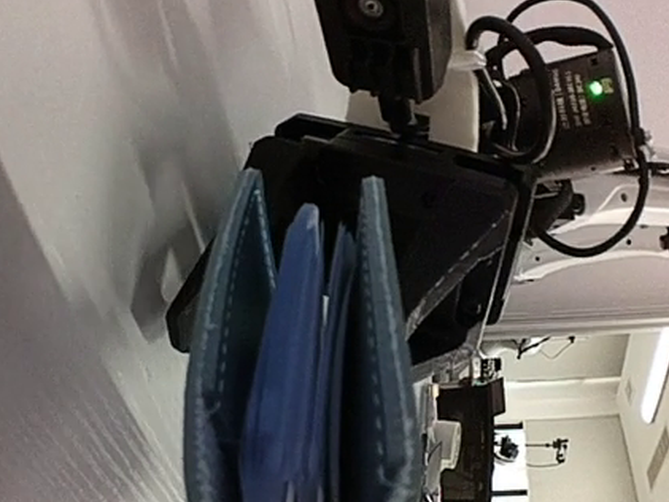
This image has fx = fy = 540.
Which is the closer of the two, the spot at (135, 320) or the spot at (255, 194)?
=> The spot at (255, 194) sits closer.
How far does the spot at (467, 50) lie from the point of view of this shot, in cm? Round it.
=> The camera is 16 cm from the spot at (467, 50).
Depth estimate for the spot at (191, 261), please. I need it in cm. Round it.
=> It's roughly 19 cm from the lens.
I want to know how far the spot at (668, 277) is from the camera. I need it in cm. Round it.
=> Close to 81 cm.
So how far is the spot at (135, 320) from the spot at (328, 393), in cm? Round it.
=> Roughly 11 cm.
What's the distance to the spot at (660, 482) from the camera position, in cm? Round it.
=> Somewhere near 416 cm.
Depth estimate for the spot at (328, 393), please. I need it in cm. Round it.
=> Maybe 6 cm.
